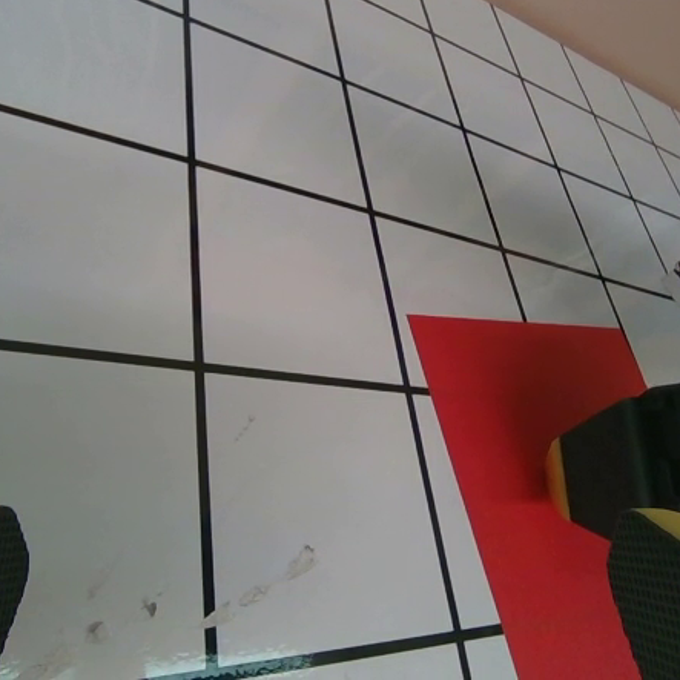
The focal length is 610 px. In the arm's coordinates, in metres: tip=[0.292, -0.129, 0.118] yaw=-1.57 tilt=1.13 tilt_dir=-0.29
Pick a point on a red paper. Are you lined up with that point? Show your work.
Red paper: at (511, 384)
Spot straight below the gripper: (115, 619)
Gap right in the image ≈ 0.183 m
Gap up in the image ≈ 0.121 m
Image right, in the arm's axes = (cos(yaw), sin(yaw)) = (cos(-1.57), sin(-1.57)) = (0.001, -1.000)
Image up, in the arm's axes = (-sin(yaw), cos(yaw)) = (1.000, 0.001)
Move = gap right * image right + gap up * image up = 0.183 * (0.001, -1.000) + 0.121 * (1.000, 0.001) = (0.121, -0.183) m
Goal = tip + move = (0.292, -0.129) + (0.121, -0.183) = (0.413, -0.312) m
Distance to move = sqrt(0.121^2 + (-0.183)^2) = 0.219 m
Lined up (within 0.02 m)? 0.219 >= 0.02, so no
